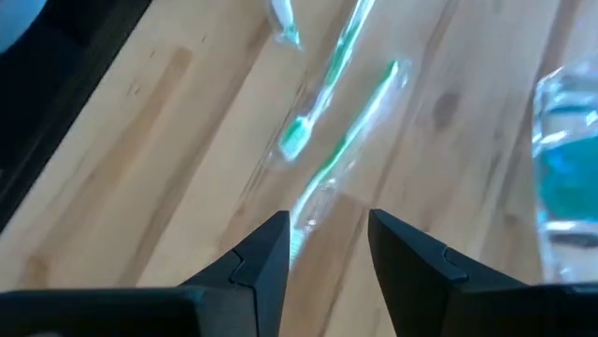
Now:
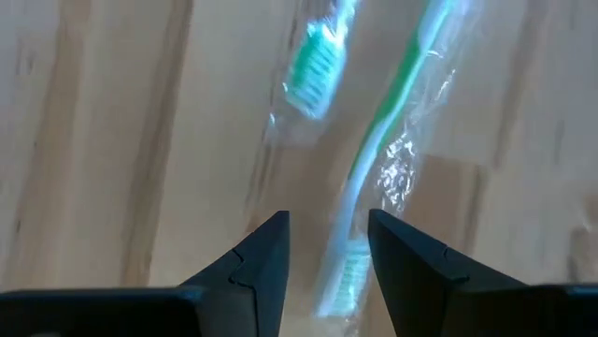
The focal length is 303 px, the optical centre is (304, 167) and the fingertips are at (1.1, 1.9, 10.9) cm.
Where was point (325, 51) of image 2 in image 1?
[302, 130]
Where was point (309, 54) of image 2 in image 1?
[294, 129]
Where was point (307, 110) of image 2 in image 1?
[287, 155]
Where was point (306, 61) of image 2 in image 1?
[292, 131]
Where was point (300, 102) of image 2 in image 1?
[285, 149]
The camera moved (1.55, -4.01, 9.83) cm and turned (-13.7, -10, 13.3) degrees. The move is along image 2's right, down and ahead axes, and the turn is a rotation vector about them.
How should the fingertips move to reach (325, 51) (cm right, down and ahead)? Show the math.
In image 1: (302, 130)
Lens distortion: small, but the shift is too small to rely on once the turn is undone
Depth by eye ~ 10.2 cm
Right of the camera = (x - centre x) * depth / focal length = (325 - 304) * 10.2 / 303 = 0.7 cm
Down from the camera = (y - centre y) * depth / focal length = (51 - 167) * 10.2 / 303 = -3.9 cm
Offset = (right, down, depth) - fingertips = (0.7, -3.9, 10.2) - (1.1, 1.9, 10.9) = (-0.4, -5.8, -0.7) cm
Between the fingers? no
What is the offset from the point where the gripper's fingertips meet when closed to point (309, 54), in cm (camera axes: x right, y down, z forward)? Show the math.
In image 1: (294, 129)
Lens distortion: small
With the camera's turn undone = (294, 129) rotated by (13.7, 10, -13.3) degrees = (330, 49)
Shift in x = 330 - 309 = 21 px
Pixels from centre = 330 - 304 = 26 px
Depth = (focal length * move right - pixels from centre * move ahead) / shift = (303 * 1.55 - 26 * 9.83) / 21 = (469.65 - 255.58) / 21 = 214.07 / 21 = 10.2 cm
Right of the camera = (x - centre x) * depth / focal length = (309 - 304) * 10.2 / 303 = 0.2 cm
Down from the camera = (y - centre y) * depth / focal length = (54 - 167) * 10.2 / 303 = -3.8 cm
Offset = (right, down, depth) - fingertips = (0.2, -3.8, 10.2) - (1.1, 1.9, 10.9) = (-0.9, -5.7, -0.7) cm
Between the fingers? no
